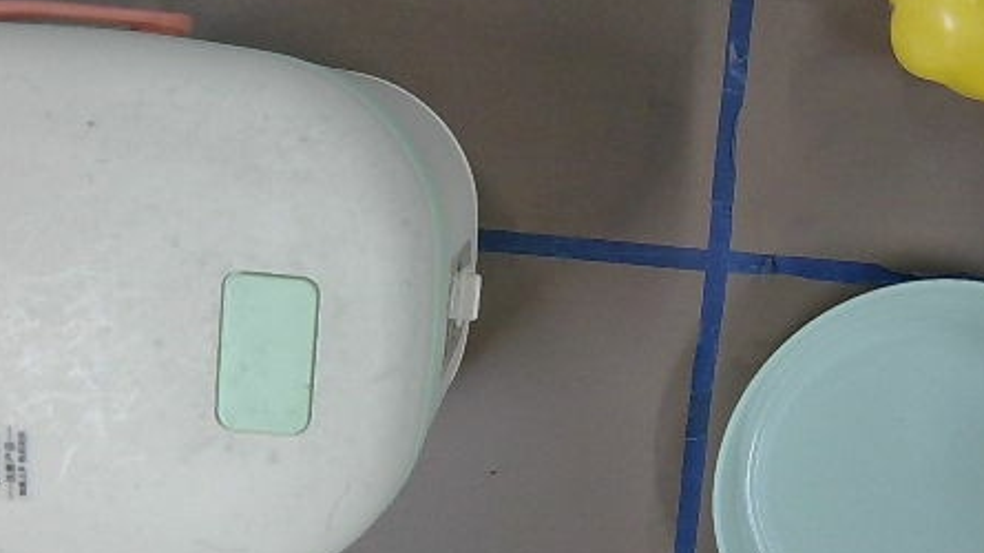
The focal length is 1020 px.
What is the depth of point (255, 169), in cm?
27.5
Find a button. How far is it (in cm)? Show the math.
Position in the image: (268, 308)
Opposite edges: (263, 431), (271, 274)
Apparent size = √((271 - 263)² + (431 - 274)²) = 157 px
True size ≈ 4.4 cm
Distance from the camera = focal length × true size / apparent size = 1020 × 4.4 / 157 = 28.6 cm
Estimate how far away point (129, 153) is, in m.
0.272
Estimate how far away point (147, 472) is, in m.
0.283
